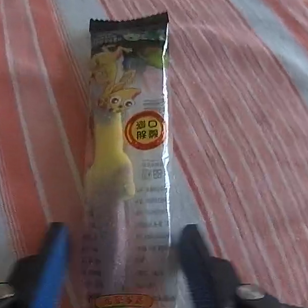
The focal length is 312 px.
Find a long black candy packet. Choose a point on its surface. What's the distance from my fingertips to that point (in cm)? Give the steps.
Where the fingertips would meet: pixel (123, 237), depth ~ 12.9 cm
Long black candy packet: pixel (128, 131), depth ~ 11.6 cm
Ahead = object depth - fingertip depth = 11.6 - 12.9 = -1.3 cm
Right of the fingertips ~ 0.2 cm
Down from the fingertips ~ -4.4 cm
Total distance = sqrt(ahead**2 + right**2 + down**2) = sqrt((-1.3)**2 + 0.2**2 + (-4.4)**2) = 4.6 cm
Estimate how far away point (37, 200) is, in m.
0.134
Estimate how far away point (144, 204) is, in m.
0.107
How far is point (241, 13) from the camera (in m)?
0.183
